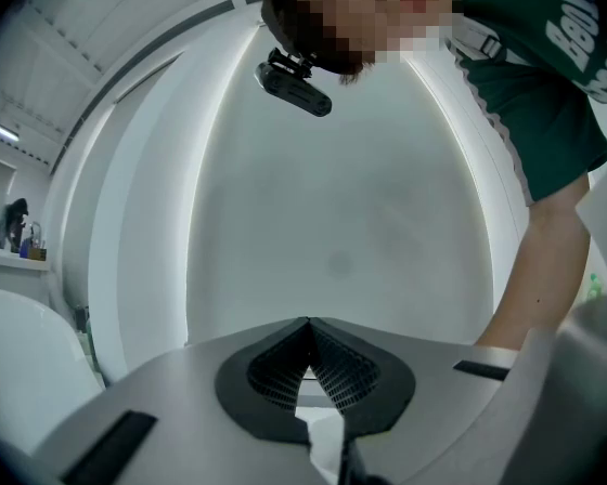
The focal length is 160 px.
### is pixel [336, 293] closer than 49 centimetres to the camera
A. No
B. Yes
B.

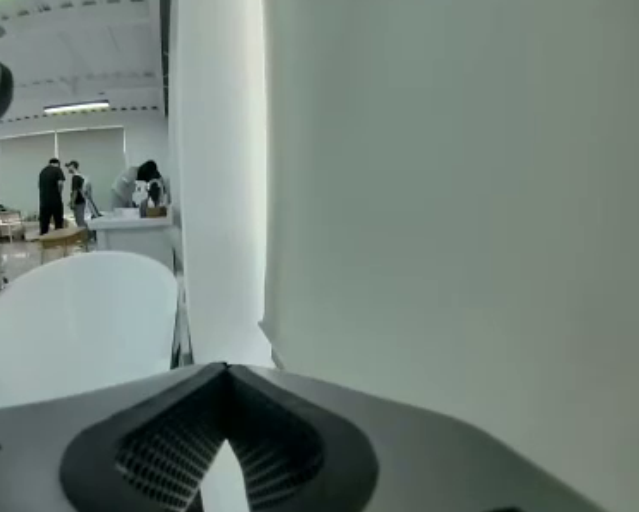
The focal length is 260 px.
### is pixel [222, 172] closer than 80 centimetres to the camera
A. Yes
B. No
A.

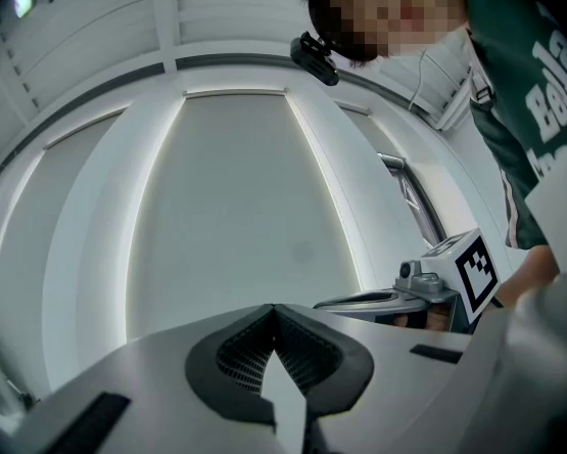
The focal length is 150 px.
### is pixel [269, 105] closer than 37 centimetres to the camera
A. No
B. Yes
A.

